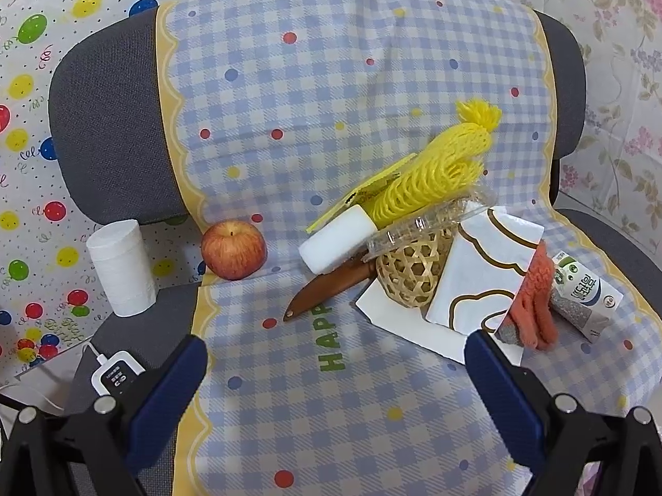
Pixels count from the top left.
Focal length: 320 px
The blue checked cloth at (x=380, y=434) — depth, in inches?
8.8 in.

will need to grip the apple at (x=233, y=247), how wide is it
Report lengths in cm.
8.0 cm.

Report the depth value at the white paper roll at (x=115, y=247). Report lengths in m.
0.301 m.

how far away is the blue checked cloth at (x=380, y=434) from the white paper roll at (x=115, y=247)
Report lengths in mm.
332 mm.

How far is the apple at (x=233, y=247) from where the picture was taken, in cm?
36.9 cm.

